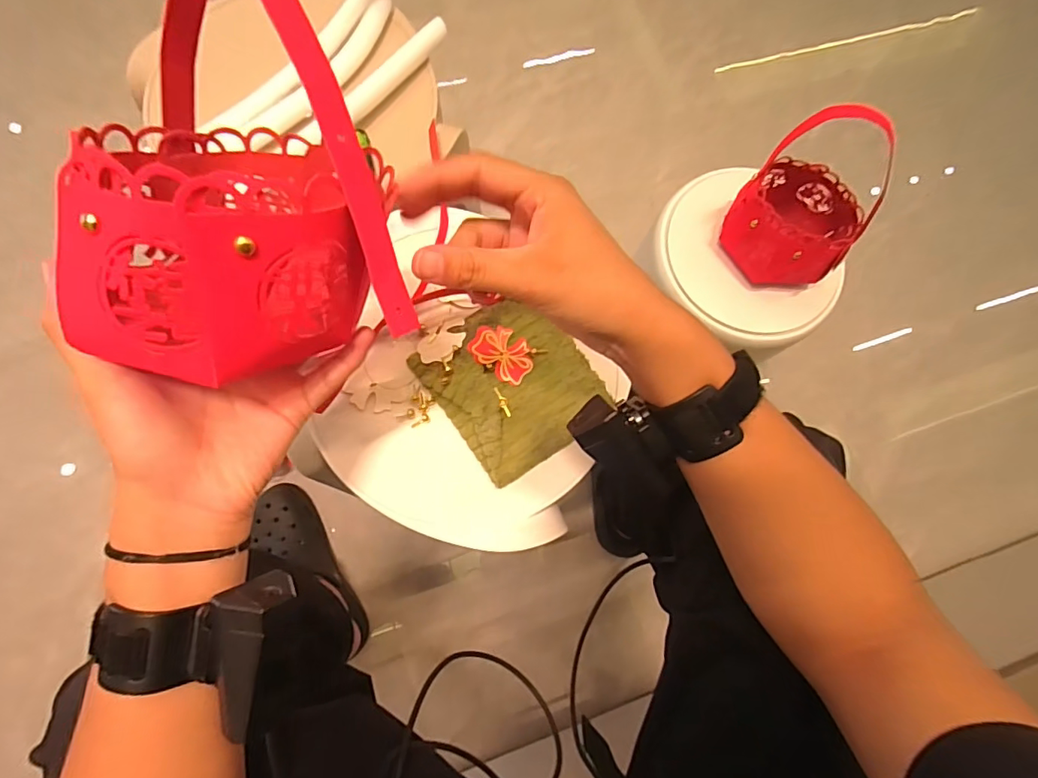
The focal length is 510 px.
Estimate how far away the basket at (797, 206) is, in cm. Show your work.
Endpoints: (885, 114), (745, 280)
True span ≈ 21.7 cm
Apparent span = sqrt((885 - 745)^2 + (280 - 114)^2) = 217 px
Distance from the camera = focal length * true span / apparent span = 510 * 21.7 / 217 = 51.0 cm
